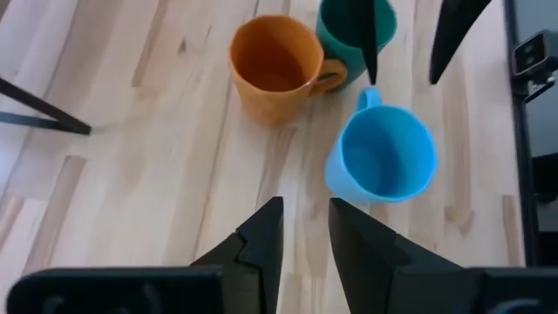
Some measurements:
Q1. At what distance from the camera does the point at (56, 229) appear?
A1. 29.4 cm from the camera.

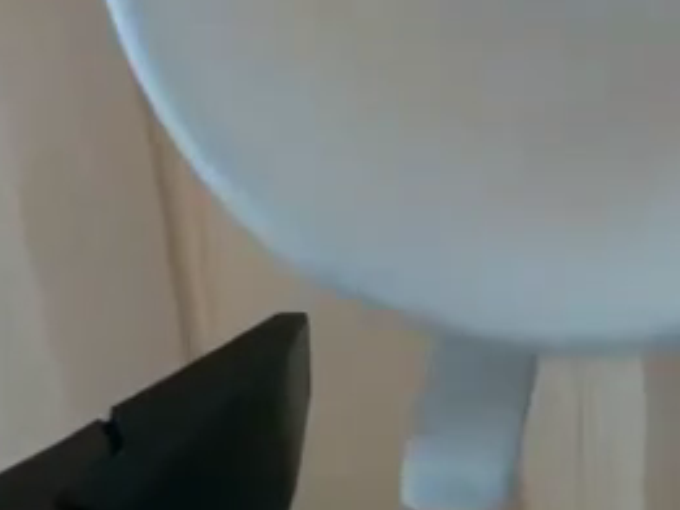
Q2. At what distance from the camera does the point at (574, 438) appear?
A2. 18.5 cm from the camera.

